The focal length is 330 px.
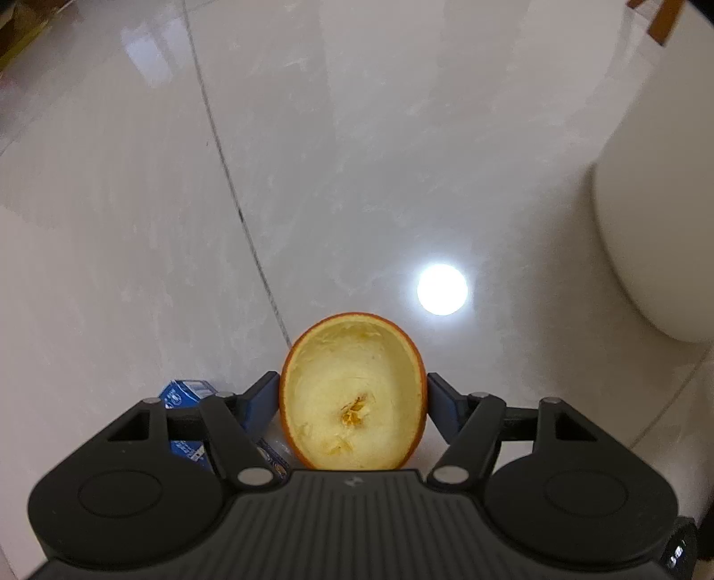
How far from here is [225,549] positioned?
40mm

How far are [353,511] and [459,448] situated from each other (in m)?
0.032

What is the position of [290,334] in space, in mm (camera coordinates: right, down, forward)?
(-46, 20, 218)

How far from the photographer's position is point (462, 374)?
0.682 feet

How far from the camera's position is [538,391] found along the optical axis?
202 millimetres

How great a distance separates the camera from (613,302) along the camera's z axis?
0.681 ft

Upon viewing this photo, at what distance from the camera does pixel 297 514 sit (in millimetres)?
51

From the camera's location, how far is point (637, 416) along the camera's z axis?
0.188 meters

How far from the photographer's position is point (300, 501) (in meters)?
0.055

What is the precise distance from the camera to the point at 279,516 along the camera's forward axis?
50mm

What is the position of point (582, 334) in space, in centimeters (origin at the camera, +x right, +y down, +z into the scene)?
(16.1, 2.1, 20.5)

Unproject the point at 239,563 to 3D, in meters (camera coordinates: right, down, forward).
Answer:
(-0.019, 0.040, 0.038)

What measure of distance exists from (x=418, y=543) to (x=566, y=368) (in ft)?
0.685

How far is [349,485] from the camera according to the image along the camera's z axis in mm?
60

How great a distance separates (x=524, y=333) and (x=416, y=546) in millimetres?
195

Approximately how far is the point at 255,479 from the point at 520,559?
0.171ft

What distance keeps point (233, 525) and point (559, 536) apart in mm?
56
